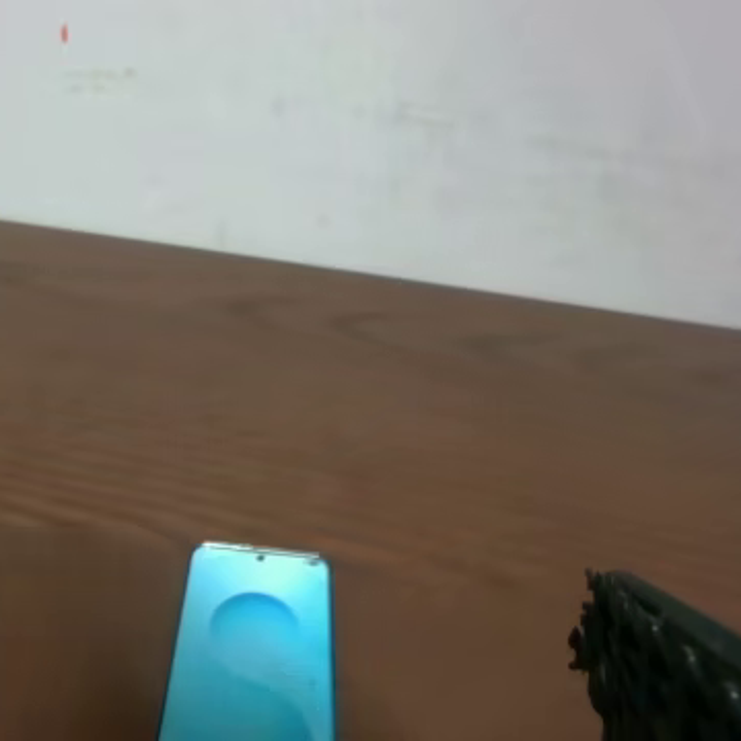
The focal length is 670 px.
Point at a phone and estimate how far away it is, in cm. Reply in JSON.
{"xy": [250, 692], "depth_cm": 26.6}
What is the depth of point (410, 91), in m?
0.540
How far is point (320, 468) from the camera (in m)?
0.391
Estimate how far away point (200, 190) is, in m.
0.588
